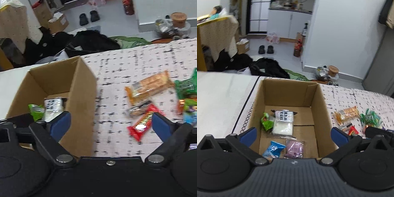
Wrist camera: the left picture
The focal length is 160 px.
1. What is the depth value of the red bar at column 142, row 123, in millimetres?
around 265 millimetres
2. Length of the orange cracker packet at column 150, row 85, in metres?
around 0.098 metres
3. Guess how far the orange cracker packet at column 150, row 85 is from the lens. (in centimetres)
around 31.1 centimetres
